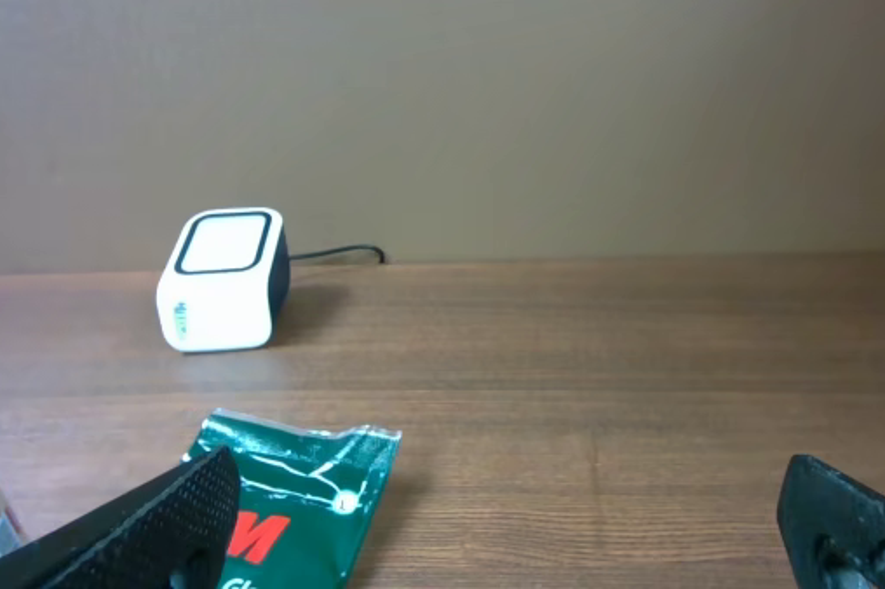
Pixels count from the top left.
how much do we shift the wrist sideways to center the fingers on the scanner
A rough figure will do. 24 cm to the left
Question for the scene: gripper goes 15 cm ahead in its facing direction — is the scanner still beyond it? True or false? True
